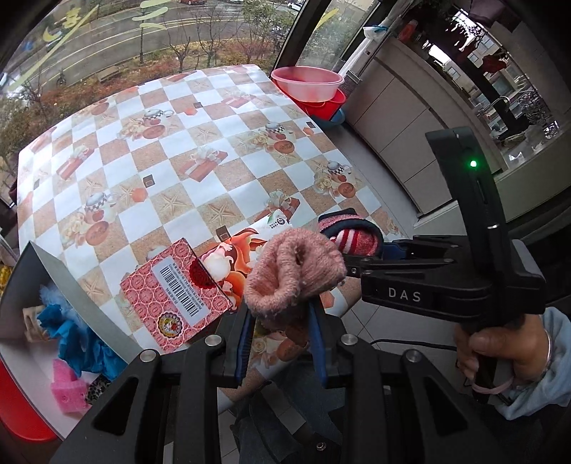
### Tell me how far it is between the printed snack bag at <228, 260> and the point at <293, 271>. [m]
0.196

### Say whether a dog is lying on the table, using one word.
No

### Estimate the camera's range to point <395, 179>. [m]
1.495

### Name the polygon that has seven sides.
A heptagon

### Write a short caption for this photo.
Gripper with a fuzzy pink item over a table

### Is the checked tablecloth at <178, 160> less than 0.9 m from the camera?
yes

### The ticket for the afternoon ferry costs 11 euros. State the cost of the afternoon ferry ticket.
11 euros

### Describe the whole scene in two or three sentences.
A black gripper is over a table covered with a checked cloth, with a fuzzy pink item at its fingertips. A patterned red package, a colourful printed item and a striped knitted item are also on the table, and an open box of soft items is at the left. A person's hand is at the right, and a road and bare trees can be seen through the window.

